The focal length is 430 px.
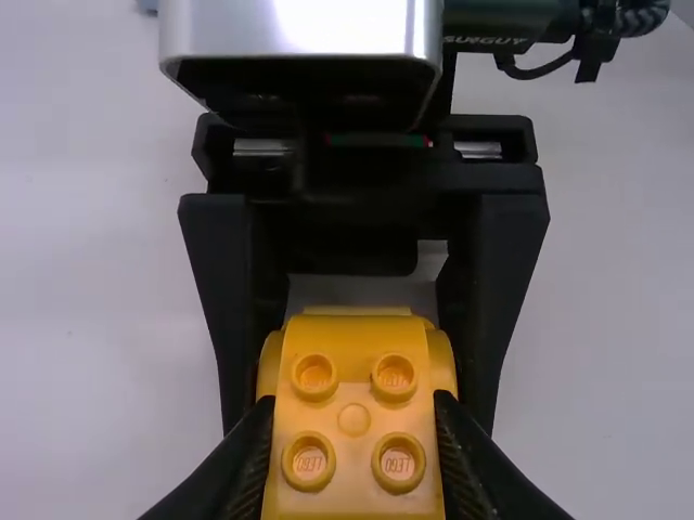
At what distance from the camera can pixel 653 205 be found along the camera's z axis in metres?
0.198

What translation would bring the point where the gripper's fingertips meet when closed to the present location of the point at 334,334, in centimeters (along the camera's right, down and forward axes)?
(-0.5, -1.9, 0.0)

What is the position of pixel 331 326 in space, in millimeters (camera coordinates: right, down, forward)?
(-6, 14, 97)

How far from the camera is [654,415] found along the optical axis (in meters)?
0.137

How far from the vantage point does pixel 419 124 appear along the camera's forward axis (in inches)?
4.75

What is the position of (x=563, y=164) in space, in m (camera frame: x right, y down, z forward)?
(0.106, -0.051, 0.216)

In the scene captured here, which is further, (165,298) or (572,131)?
(572,131)

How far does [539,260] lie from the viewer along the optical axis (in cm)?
17.6

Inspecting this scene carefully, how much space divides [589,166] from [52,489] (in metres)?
0.255

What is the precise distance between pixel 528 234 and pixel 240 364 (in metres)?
0.082

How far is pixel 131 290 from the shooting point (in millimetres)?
167

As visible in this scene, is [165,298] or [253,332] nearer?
[253,332]

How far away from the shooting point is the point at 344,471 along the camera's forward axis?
0.259 feet

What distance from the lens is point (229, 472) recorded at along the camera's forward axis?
0.202ft

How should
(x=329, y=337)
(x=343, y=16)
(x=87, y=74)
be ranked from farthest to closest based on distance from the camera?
1. (x=87, y=74)
2. (x=329, y=337)
3. (x=343, y=16)

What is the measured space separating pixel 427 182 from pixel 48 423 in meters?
0.140

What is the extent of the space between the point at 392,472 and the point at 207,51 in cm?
8.5

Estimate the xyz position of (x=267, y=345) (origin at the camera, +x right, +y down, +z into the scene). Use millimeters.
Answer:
(-22, 20, 103)

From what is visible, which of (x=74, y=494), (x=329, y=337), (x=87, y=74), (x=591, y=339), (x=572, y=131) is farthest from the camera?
(x=87, y=74)

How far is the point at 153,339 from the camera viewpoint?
0.153m

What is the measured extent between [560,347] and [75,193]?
0.225 m

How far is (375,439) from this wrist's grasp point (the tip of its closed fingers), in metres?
0.013

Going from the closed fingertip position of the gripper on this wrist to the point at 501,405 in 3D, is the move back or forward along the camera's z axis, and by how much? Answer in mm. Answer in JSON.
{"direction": "forward", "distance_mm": 43}

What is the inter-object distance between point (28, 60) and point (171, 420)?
294mm

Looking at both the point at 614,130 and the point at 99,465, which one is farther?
the point at 614,130

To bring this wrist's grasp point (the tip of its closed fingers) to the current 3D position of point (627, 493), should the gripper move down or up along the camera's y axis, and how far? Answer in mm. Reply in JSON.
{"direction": "down", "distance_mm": 33}

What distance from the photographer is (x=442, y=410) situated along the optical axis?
0.083 m
